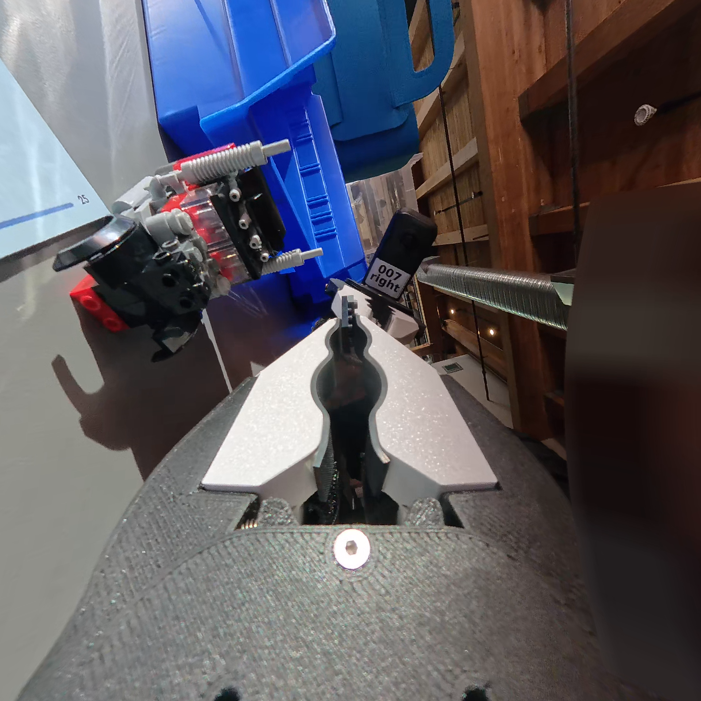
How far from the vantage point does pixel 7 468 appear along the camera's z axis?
0.061 meters

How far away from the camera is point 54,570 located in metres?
0.064

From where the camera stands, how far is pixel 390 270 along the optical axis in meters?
0.298

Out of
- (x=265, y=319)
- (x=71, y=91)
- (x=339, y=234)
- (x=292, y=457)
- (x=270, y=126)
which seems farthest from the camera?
(x=270, y=126)

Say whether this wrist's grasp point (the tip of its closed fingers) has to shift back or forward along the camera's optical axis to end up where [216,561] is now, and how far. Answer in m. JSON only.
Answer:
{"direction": "back", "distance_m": 0.104}

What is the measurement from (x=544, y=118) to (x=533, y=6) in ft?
3.193

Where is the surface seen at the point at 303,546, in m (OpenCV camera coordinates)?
(-0.008, 0.034, 0.051)

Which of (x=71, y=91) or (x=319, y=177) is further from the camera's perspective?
(x=319, y=177)

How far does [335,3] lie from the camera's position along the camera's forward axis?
0.434 m

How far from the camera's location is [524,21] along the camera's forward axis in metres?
2.947

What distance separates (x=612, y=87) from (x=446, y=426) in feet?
12.775

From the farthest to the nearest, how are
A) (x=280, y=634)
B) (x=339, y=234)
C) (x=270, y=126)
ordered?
(x=270, y=126) > (x=339, y=234) > (x=280, y=634)

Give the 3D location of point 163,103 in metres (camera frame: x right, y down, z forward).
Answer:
(-0.102, -0.135, 0.160)

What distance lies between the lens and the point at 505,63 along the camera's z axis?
10.009 ft

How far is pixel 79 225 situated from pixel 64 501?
80mm

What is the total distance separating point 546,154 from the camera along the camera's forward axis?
3312 millimetres

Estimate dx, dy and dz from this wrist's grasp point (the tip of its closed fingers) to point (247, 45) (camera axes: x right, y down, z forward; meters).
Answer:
(-0.054, -0.142, 0.000)

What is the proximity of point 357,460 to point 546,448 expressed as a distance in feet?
0.781

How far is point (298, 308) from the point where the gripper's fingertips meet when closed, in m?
0.257

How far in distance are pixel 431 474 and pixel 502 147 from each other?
14.108 ft

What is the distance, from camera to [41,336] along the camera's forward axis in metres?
0.074

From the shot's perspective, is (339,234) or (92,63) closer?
(92,63)

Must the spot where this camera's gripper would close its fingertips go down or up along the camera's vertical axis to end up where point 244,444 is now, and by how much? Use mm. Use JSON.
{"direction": "down", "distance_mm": 40}

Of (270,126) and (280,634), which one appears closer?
(280,634)

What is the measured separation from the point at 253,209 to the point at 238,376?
9.9 cm

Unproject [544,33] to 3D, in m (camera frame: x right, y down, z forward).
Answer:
(1.958, -3.203, 2.967)

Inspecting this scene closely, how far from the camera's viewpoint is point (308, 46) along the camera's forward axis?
0.472 ft
